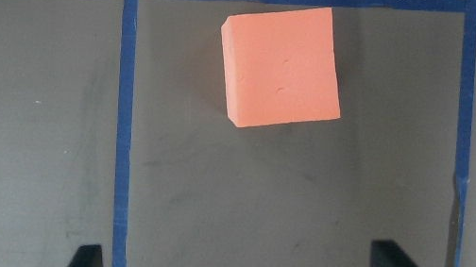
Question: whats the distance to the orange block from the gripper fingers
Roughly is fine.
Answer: 4 inches

